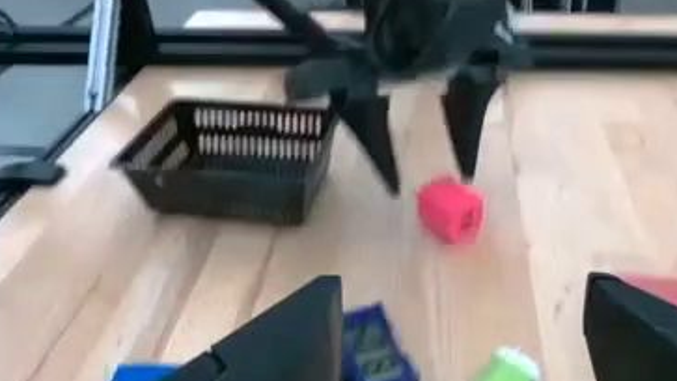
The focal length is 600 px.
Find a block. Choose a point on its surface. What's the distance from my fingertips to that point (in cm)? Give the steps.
Where the fingertips would meet: at (463, 299), depth ≈ 10.9 cm
Block: at (450, 208), depth ≈ 43.8 cm
Ahead = object depth - fingertip depth = 43.8 - 10.9 = 32.9 cm
Right of the fingertips ≈ 2.3 cm
Down from the fingertips ≈ -1.0 cm
Total distance = √(ahead² + right² + down²) = √(32.9² + 2.3² + (-1.0)²) = 33.0 cm
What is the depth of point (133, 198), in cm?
49.8
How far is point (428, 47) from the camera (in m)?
0.394
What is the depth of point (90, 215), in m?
0.482
